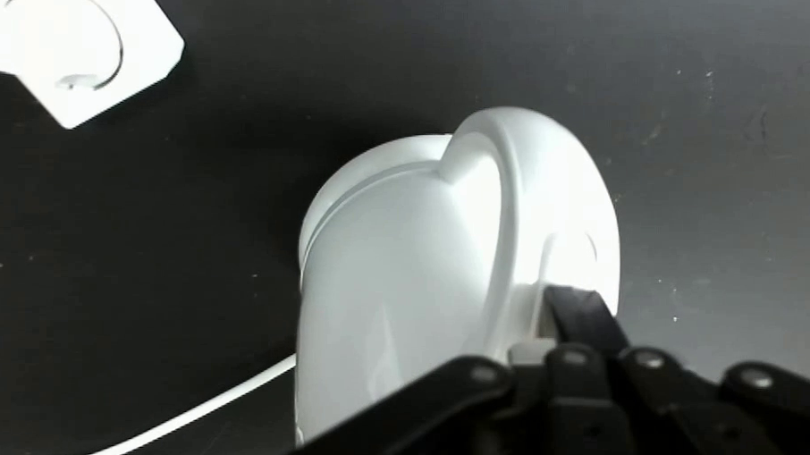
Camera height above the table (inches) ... 12
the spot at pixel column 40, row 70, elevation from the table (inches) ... 2
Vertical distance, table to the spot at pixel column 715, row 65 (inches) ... 0
